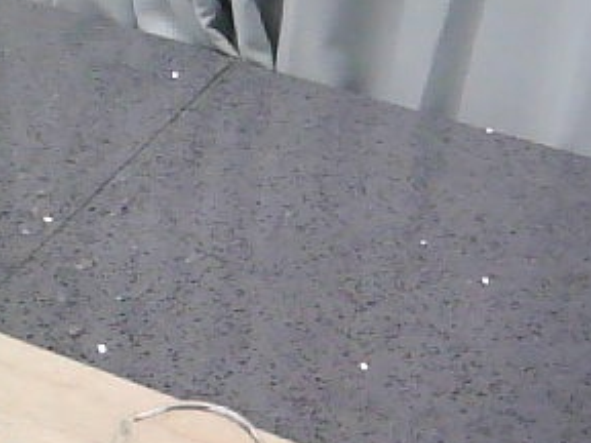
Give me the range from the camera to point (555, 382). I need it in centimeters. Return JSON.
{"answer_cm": 47.3}
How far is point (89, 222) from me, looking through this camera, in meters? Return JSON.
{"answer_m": 0.530}
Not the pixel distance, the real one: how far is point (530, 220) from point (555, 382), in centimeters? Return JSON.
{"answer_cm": 13.6}
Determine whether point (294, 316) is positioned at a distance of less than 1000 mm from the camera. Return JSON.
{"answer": true}
